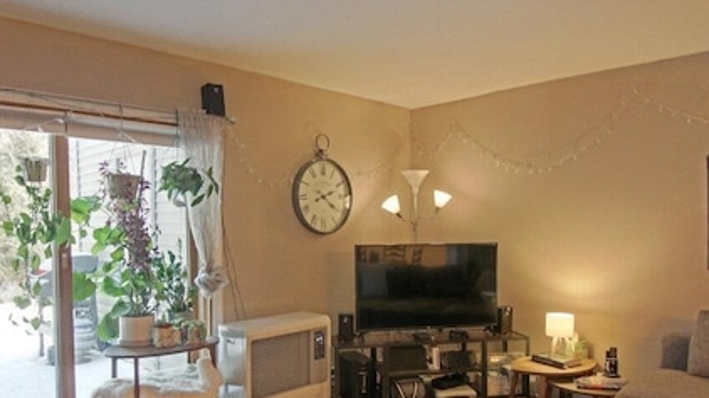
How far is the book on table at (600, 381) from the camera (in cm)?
377.0
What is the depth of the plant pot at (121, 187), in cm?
345.3
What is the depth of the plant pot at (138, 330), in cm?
341.6
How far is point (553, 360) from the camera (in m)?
4.023
